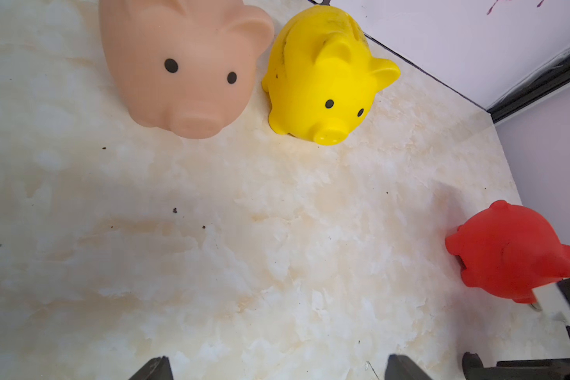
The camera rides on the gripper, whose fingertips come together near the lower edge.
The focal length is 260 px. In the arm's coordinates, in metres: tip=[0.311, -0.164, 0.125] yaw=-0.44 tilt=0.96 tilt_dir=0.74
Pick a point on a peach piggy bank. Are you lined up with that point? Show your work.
Peach piggy bank: at (184, 49)
Where the gripper would land if lowered vertically: (201, 357)
Offset right in the image ≈ -0.047 m
Offset up in the image ≈ 0.152 m
Image right, in the arm's axes = (cos(yaw), sin(yaw)) = (cos(-0.44), sin(-0.44)) = (0.905, -0.426)
Image up, in the arm's axes = (-sin(yaw), cos(yaw)) = (0.426, 0.905)
Move = offset right * image right + offset up * image up = -0.047 * (0.905, -0.426) + 0.152 * (0.426, 0.905) = (0.022, 0.158) m
Goal = tip + move = (0.311, -0.164) + (0.022, 0.158) = (0.333, -0.006) m
Distance to move = sqrt(0.022^2 + 0.158^2) = 0.160 m
Lined up (within 0.02 m)? 0.160 >= 0.02, so no
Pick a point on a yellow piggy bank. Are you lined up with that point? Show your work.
Yellow piggy bank: at (324, 79)
Where the gripper would land if lowered vertically: (201, 357)
Offset right in the image ≈ 0.058 m
Offset up in the image ≈ 0.195 m
Image right, in the arm's axes = (cos(yaw), sin(yaw)) = (cos(-0.44), sin(-0.44)) = (0.905, -0.426)
Image up, in the arm's axes = (-sin(yaw), cos(yaw)) = (0.426, 0.905)
Move = offset right * image right + offset up * image up = 0.058 * (0.905, -0.426) + 0.195 * (0.426, 0.905) = (0.136, 0.152) m
Goal = tip + move = (0.311, -0.164) + (0.136, 0.152) = (0.447, -0.012) m
Distance to move = sqrt(0.136^2 + 0.152^2) = 0.204 m
Lined up (within 0.02 m)? 0.204 >= 0.02, so no
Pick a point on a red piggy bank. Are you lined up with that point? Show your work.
Red piggy bank: at (506, 245)
Where the gripper would land if lowered vertically: (201, 357)
Offset right in the image ≈ 0.318 m
Offset up in the image ≈ 0.103 m
Image right, in the arm's axes = (cos(yaw), sin(yaw)) = (cos(-0.44), sin(-0.44)) = (0.905, -0.426)
Image up, in the arm's axes = (-sin(yaw), cos(yaw)) = (0.426, 0.905)
Move = offset right * image right + offset up * image up = 0.318 * (0.905, -0.426) + 0.103 * (0.426, 0.905) = (0.332, -0.042) m
Goal = tip + move = (0.311, -0.164) + (0.332, -0.042) = (0.643, -0.206) m
Distance to move = sqrt(0.332^2 + (-0.042)^2) = 0.335 m
Lined up (within 0.02 m)? 0.335 >= 0.02, so no
